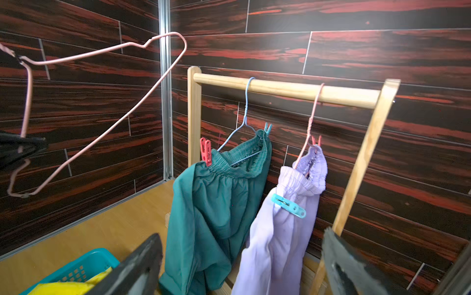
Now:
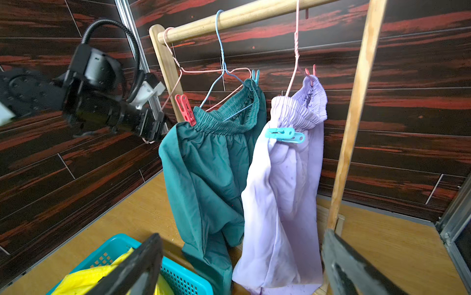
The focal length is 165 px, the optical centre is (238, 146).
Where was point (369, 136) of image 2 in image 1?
[361, 208]
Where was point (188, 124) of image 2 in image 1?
[204, 164]
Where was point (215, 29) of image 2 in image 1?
[245, 89]
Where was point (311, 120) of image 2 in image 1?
[312, 191]
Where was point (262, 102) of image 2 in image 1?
[268, 152]
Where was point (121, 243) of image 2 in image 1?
[100, 259]
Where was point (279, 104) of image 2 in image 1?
[288, 174]
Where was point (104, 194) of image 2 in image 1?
[93, 197]
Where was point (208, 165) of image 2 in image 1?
[210, 203]
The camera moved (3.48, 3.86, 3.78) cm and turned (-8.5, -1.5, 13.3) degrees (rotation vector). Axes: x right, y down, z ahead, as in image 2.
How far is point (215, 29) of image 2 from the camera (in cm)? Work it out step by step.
Match in image 1: (245, 89)
Lens distortion: small, but non-square pixels can throw off triangulation
Depth by eye ≈ 35.5 cm
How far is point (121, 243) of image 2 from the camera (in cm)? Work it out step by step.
Match in image 1: (100, 259)
Lens distortion: small, but non-square pixels can throw off triangulation
Depth by eye ≈ 46.9 cm
